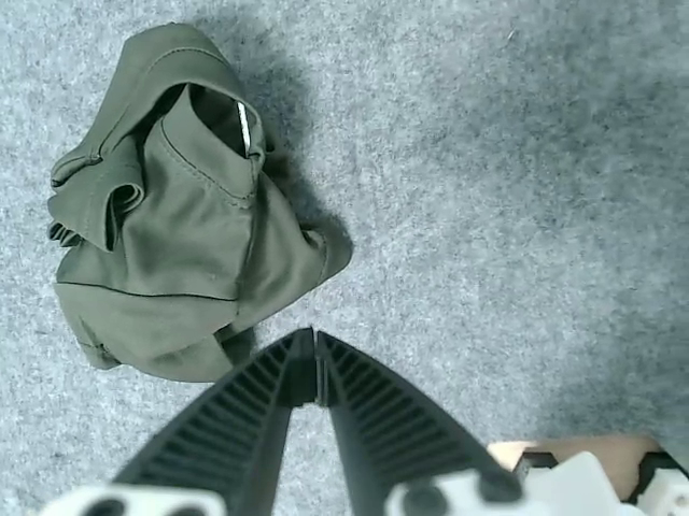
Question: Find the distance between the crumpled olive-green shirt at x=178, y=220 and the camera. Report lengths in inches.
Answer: 8.8 inches

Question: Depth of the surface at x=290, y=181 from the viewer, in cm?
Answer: 25.5 centimetres

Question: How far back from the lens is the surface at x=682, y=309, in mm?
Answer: 219 millimetres

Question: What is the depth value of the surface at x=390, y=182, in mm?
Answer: 244 millimetres

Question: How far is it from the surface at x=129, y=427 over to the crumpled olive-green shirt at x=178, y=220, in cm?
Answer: 15.4 centimetres

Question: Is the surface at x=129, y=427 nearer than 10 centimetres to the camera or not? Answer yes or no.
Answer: No

